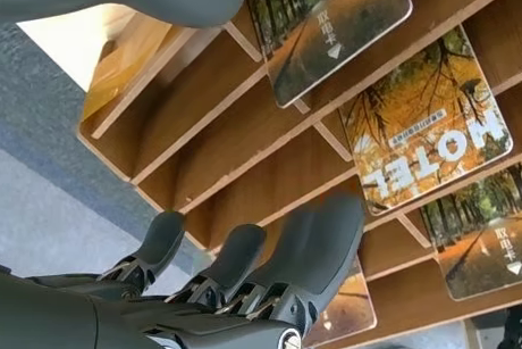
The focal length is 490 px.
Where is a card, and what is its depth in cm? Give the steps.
Position in the image: (424, 126)
Edges: (353, 154), (488, 88)
Apparent size = √((488 - 353)² + (154 - 88)²) = 150 px
Real size ≈ 4.6 cm
Distance = focal length · real size / apparent size = 490 · 4.6 / 150 = 15.0 cm
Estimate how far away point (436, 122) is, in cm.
14.3
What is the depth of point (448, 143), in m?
0.139
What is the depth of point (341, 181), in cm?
17.6
